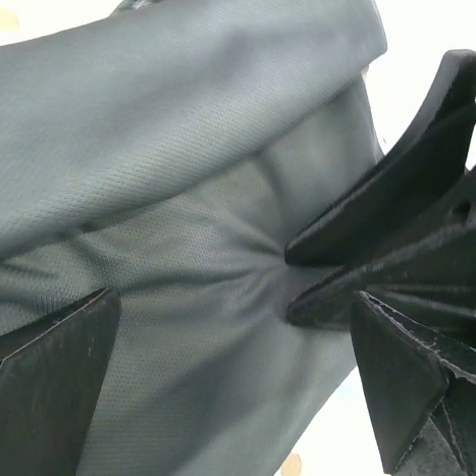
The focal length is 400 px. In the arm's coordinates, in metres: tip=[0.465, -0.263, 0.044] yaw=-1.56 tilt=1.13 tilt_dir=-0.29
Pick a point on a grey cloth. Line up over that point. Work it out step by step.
Grey cloth: at (144, 154)
Where the gripper would land: (210, 301)
Error right in the picture: about -0.038 m
Error up in the picture: about 0.046 m
Picture right, in the arm's axes = (cos(yaw), sin(yaw)) = (cos(-1.56), sin(-1.56)) = (0.011, -1.000)
Picture up, in the arm's axes = (-sin(yaw), cos(yaw)) = (1.000, 0.011)
Move = error right * picture right + error up * picture up = -0.038 * (0.011, -1.000) + 0.046 * (1.000, 0.011) = (0.046, 0.039) m
New position = tip + move = (0.465, -0.263) + (0.046, 0.039) = (0.511, -0.224) m
Length of the move = sqrt(0.046^2 + 0.039^2) = 0.060 m
Already lined up (within 0.02 m)? 0.060 >= 0.02, so no
